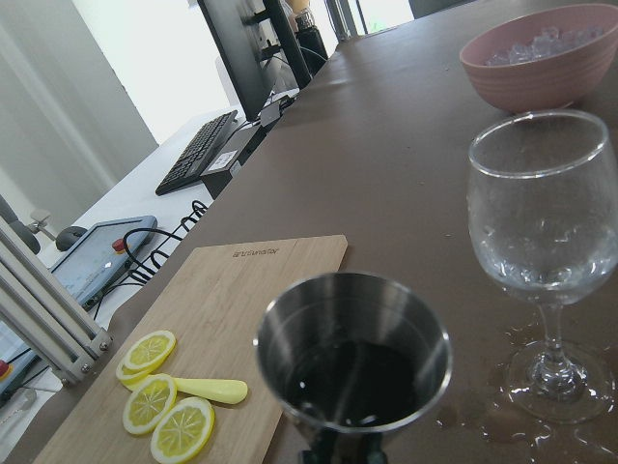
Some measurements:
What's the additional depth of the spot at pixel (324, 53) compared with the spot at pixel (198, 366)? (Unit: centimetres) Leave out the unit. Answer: 91.4
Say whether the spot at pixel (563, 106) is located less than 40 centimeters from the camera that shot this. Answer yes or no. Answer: no
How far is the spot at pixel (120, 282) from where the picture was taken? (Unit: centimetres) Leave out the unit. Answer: 83.6
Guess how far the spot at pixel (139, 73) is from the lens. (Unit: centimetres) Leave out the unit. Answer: 226.7
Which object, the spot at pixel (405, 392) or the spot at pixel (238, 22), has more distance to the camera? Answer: spot at pixel (238, 22)
